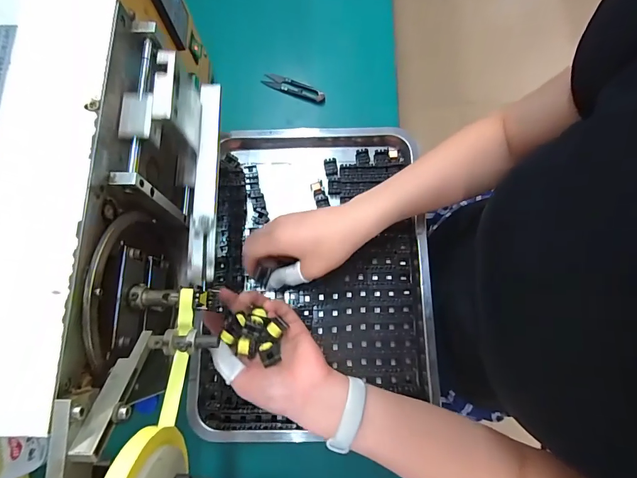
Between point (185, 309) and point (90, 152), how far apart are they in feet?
0.447

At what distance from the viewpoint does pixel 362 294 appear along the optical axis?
0.464m

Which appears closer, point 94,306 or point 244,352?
point 94,306

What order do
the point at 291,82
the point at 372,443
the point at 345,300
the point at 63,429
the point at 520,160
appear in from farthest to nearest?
the point at 291,82
the point at 345,300
the point at 520,160
the point at 372,443
the point at 63,429

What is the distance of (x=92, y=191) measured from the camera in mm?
263

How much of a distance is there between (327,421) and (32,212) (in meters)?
0.288

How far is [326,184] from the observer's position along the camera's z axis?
0.496 metres

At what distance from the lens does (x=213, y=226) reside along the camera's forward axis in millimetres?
346

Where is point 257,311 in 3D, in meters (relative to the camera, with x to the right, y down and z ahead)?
(-0.065, 0.076, 0.387)

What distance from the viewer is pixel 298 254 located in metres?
0.380

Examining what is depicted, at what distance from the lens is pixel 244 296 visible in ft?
1.242

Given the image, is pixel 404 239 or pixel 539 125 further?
pixel 404 239

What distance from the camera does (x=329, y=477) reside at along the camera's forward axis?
448mm

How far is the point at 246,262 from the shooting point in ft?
1.340

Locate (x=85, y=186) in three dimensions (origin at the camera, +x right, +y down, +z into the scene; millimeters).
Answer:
(-162, -37, 254)

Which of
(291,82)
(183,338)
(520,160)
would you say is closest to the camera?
(183,338)

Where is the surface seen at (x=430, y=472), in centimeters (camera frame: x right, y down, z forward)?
(10.3, 21.5, 33.7)

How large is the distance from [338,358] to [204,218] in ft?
0.775

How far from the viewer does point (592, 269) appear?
407 mm

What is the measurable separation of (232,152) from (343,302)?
257 mm

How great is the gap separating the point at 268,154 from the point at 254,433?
0.359m

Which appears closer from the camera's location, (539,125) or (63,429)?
(63,429)
